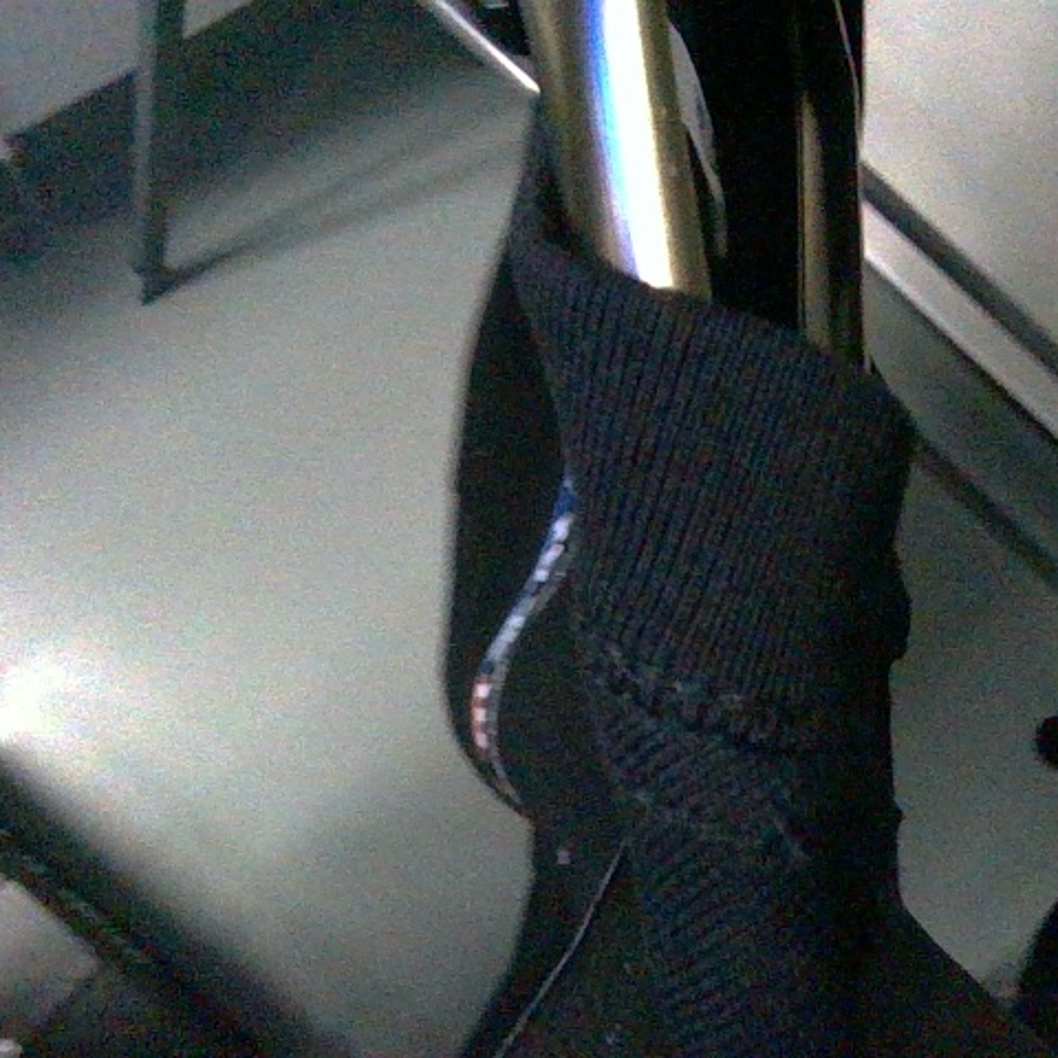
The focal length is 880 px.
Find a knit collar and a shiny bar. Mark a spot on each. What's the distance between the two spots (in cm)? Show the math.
Knit collar: at (730, 508), depth ≈ 6.2 cm
Shiny bar: at (609, 133), depth ≈ 7.5 cm
Gap across the image ≈ 3.4 cm
Depth gap = 7.5 - 6.2 = 1.3 cm
Straight-line distance = √(gap across the image² + depth gap²) = √(3.4² + 1.3²) = 3.6 cm
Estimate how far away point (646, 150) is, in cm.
7.4
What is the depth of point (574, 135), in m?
0.077
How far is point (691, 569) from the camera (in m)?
0.062
